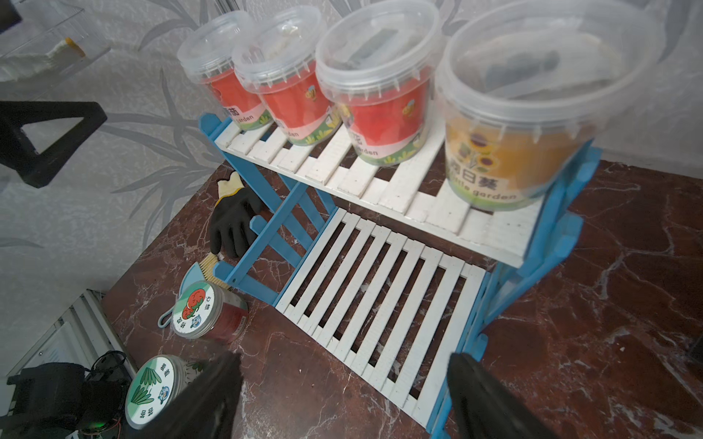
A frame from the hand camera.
<question>Work out how far left or right the sunflower seed tub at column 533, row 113 is from the claw.</question>
<answer>Right: 6.1 cm.</answer>
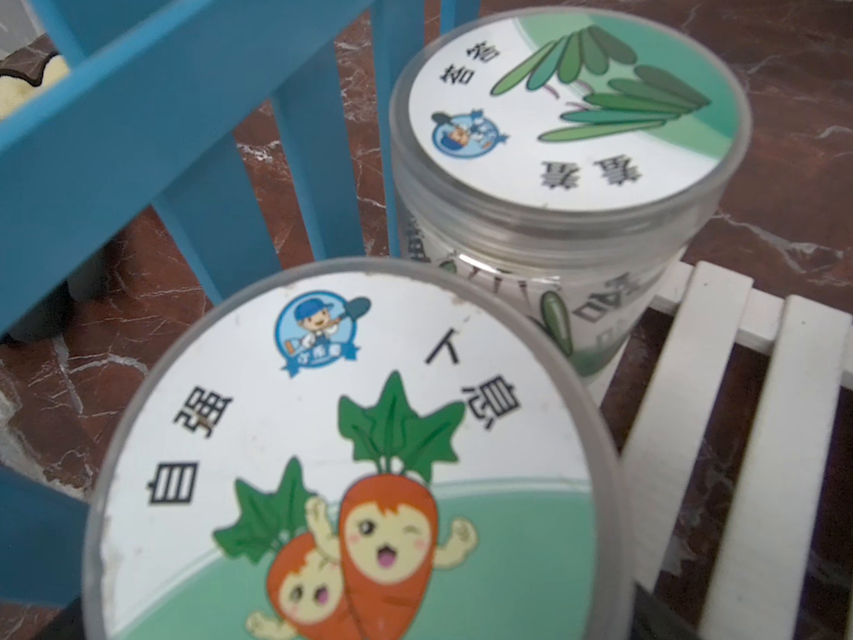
<question>Work out how far left or right the leaf-lidded jar at column 569, row 108 is from the claw.</question>
<answer>Right: 4.9 cm.</answer>
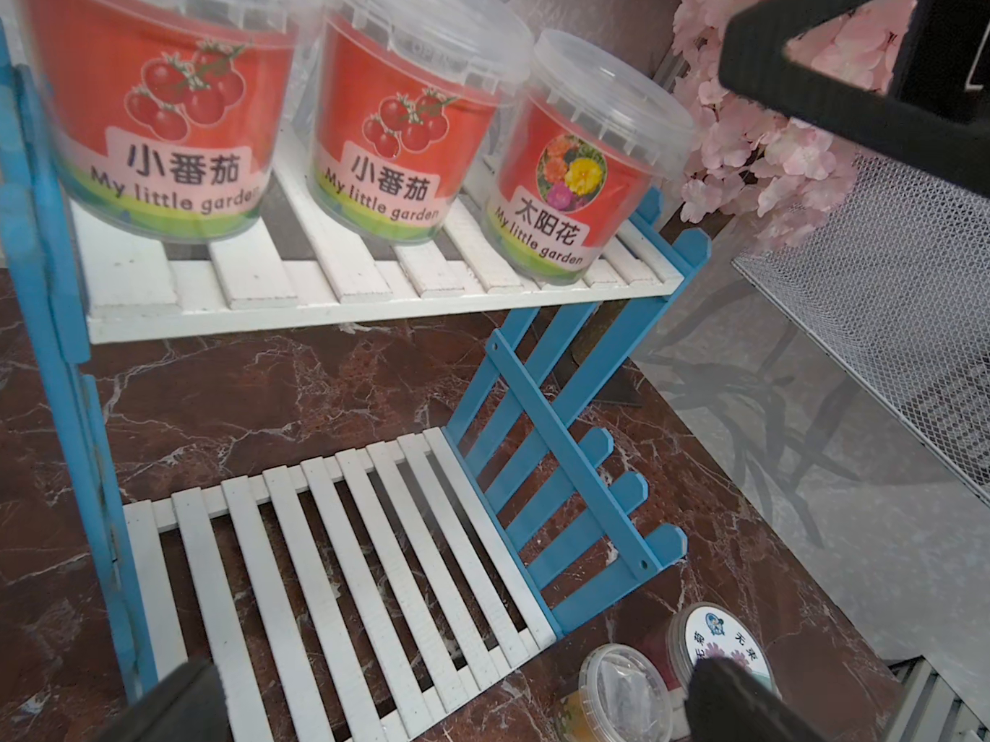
<question>Work out how far left or right the flower-label tub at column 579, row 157 is from the claw.</question>
<answer>Right: 4.6 cm.</answer>
